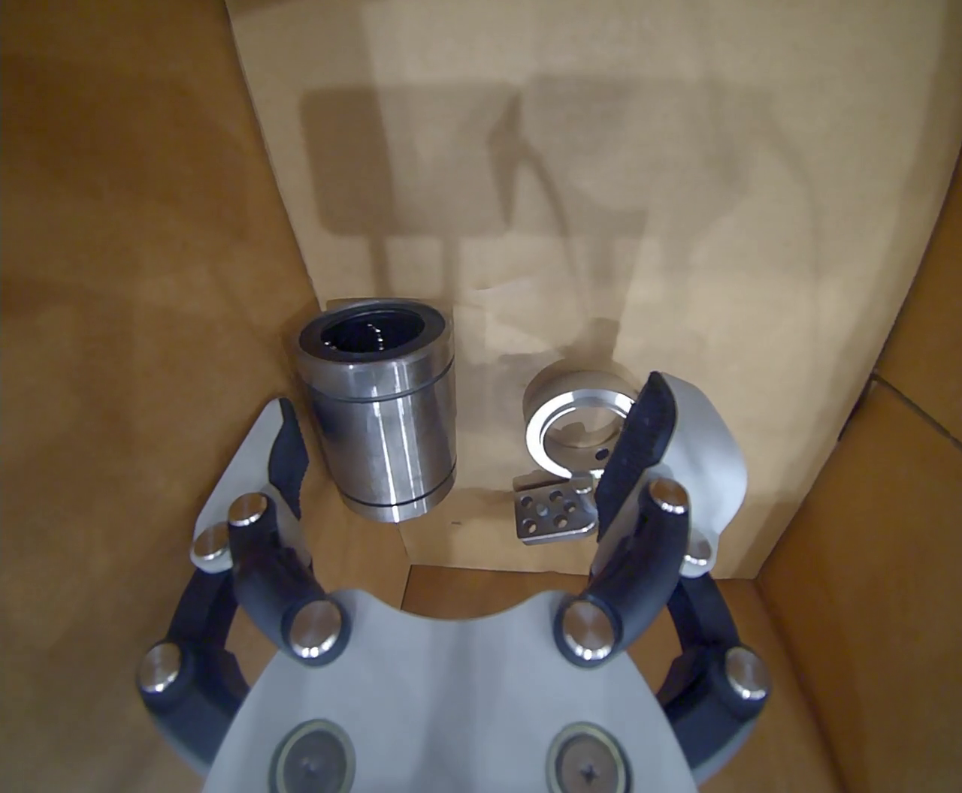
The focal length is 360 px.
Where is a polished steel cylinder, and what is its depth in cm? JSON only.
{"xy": [376, 364], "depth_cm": 9.6}
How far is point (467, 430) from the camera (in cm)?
17.1
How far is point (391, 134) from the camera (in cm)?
10.9
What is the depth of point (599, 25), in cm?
8.8
